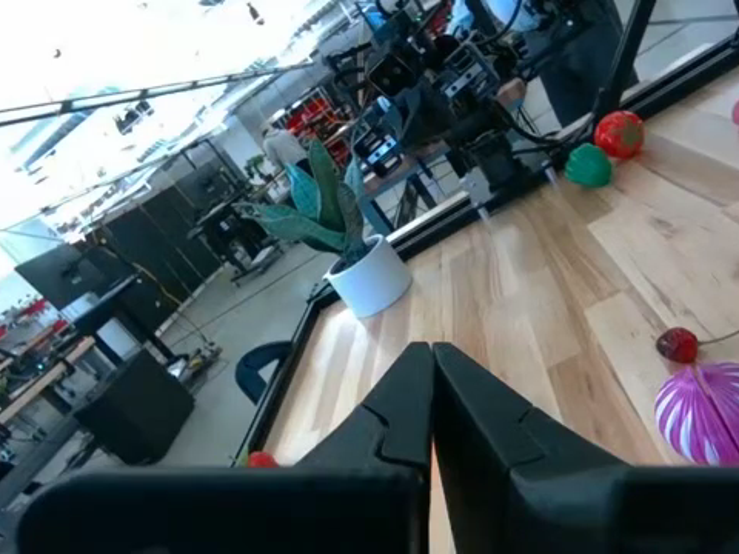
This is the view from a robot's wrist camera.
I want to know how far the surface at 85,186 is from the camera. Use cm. 454.4 centimetres
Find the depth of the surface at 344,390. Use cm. 54.7 centimetres
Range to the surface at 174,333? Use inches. 175.0 inches
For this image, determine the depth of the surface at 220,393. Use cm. 345.8 centimetres
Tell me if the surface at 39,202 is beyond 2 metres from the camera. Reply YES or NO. YES
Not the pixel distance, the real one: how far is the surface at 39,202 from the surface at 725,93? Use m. 4.991 metres
